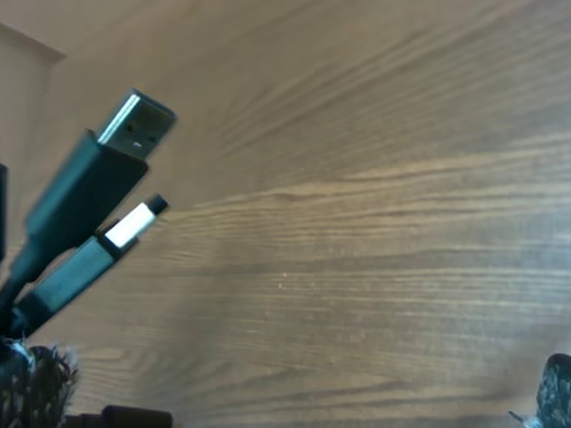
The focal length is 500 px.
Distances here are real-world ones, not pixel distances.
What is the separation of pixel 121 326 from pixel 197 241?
6.21 inches

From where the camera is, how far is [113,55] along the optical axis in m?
0.841

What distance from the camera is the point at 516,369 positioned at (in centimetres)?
30.0

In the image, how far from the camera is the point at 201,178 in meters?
0.574

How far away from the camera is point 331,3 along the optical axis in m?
0.500

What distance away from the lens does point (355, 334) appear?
0.385m

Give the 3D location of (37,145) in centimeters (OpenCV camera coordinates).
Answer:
(-47.8, -13.3, 97.0)

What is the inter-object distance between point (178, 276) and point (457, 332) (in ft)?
1.065

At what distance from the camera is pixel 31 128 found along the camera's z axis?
3.312 feet

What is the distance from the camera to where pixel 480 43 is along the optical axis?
1.217ft

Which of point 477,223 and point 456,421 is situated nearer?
point 456,421

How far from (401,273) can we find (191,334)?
0.815 feet

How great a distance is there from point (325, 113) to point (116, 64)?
1.632ft

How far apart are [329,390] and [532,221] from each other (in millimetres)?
198

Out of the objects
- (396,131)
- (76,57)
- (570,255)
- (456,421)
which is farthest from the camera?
(76,57)

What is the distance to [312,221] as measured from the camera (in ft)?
1.450

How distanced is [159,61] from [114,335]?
15.20 inches

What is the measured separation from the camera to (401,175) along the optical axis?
15.42 inches

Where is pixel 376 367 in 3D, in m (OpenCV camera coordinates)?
(0.068, 0.113, 0.366)

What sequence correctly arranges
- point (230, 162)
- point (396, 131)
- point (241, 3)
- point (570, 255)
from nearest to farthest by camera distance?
point (570, 255), point (396, 131), point (230, 162), point (241, 3)

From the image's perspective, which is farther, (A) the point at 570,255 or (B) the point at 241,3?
(B) the point at 241,3

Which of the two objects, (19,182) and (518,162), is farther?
(19,182)

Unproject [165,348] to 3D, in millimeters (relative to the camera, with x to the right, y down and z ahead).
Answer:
(-128, 143, 542)
